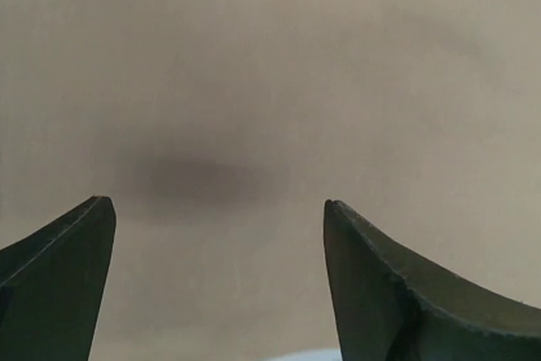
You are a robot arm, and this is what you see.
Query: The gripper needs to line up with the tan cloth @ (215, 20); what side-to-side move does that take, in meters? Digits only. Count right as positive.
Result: -0.002
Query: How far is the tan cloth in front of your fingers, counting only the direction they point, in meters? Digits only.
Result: 0.067
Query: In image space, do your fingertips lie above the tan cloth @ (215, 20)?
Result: no
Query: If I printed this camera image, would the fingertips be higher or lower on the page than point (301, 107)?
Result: lower
